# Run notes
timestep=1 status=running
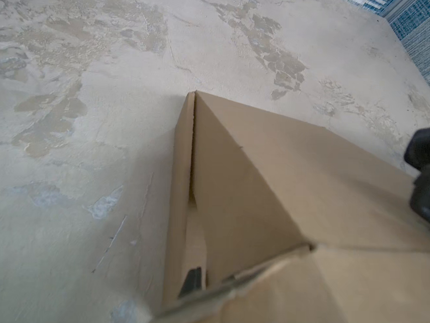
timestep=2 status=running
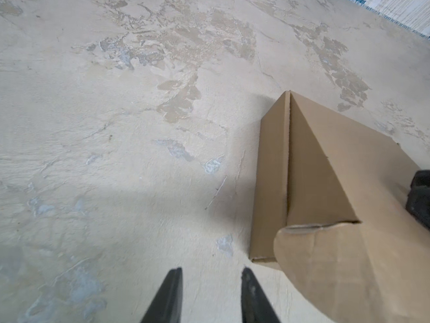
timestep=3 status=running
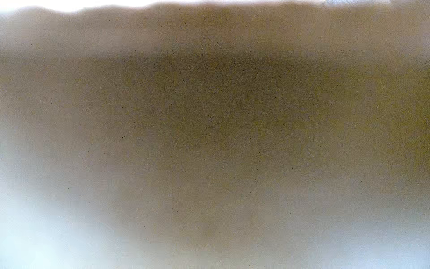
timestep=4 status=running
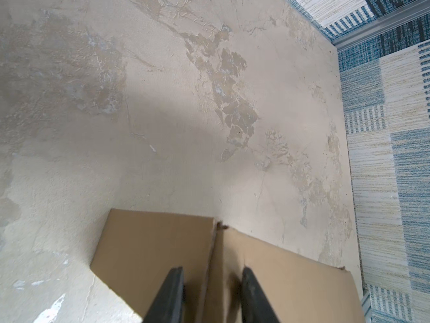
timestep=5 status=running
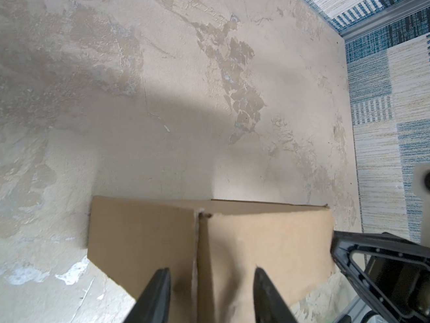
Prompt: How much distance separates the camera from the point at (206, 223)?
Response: 9.5 cm

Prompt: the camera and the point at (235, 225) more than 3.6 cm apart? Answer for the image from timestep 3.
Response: Yep

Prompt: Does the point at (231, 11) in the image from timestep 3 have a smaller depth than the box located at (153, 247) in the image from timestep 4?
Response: Yep

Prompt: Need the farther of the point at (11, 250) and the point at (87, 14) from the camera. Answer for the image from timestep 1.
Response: The point at (87, 14)

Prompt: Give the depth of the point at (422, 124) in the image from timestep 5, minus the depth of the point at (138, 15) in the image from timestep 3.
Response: 57.4 cm

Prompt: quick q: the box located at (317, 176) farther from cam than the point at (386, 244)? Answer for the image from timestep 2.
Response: Yep

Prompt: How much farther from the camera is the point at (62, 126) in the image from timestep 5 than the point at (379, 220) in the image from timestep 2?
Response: 7.3 cm

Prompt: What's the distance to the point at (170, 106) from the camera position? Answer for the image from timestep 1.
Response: 22.4 cm

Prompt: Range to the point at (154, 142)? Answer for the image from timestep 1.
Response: 20.2 cm

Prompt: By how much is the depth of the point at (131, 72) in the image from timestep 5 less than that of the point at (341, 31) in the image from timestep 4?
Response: 44.4 cm

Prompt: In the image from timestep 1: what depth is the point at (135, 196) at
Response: 17.7 cm

